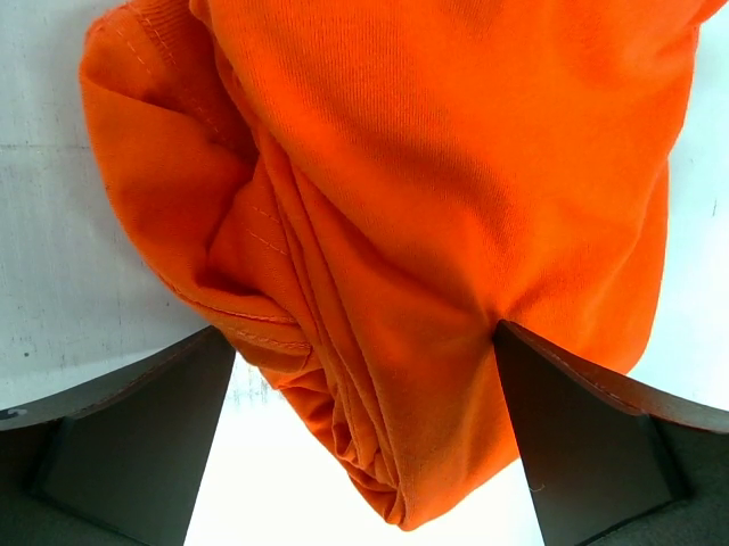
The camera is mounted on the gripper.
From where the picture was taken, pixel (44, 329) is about 12.1 centimetres away.
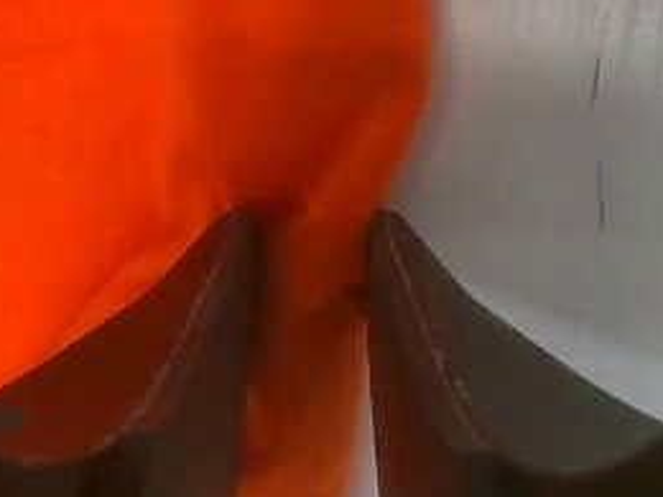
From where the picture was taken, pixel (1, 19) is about 16.3 centimetres away.
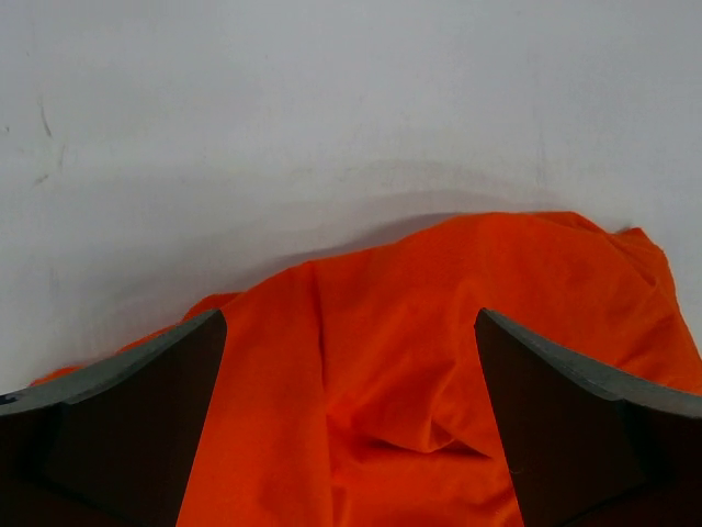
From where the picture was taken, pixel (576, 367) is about 9.3 centimetres away.
